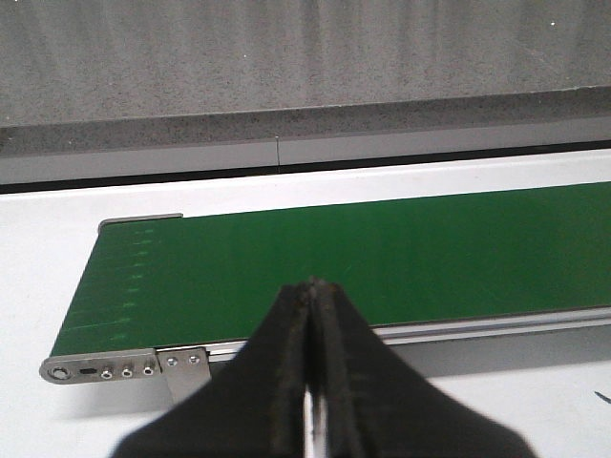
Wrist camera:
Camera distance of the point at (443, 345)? 41.0 cm
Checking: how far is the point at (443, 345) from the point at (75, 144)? 48.9 cm
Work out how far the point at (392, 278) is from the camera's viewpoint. 38.0 cm
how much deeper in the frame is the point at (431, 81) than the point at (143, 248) 18.6 cm
